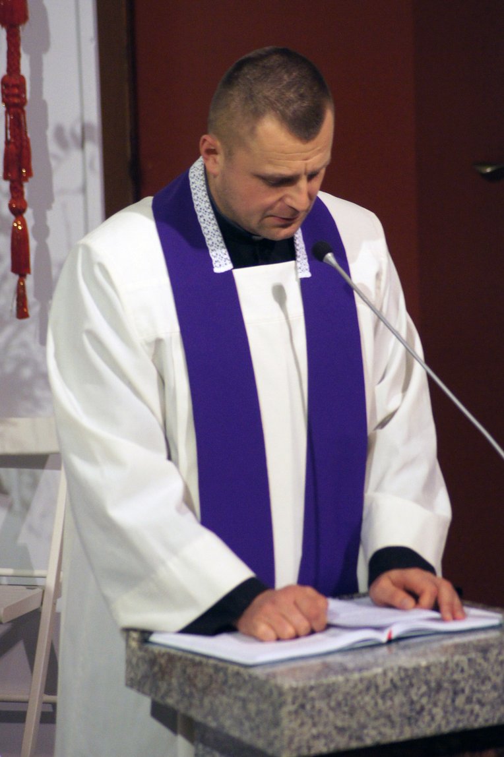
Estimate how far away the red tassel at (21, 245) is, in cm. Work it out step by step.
Endpoints: (19, 216), (21, 276)
True span ≈ 9.8 cm
Apparent span = √((21 − 19)² + (276 − 216)²) = 60 px
Focal length ≈ 3790 px
Depth = focal length × true span ÷ apparent span = 3790 × 9.8 ÷ 60 = 619.0 cm
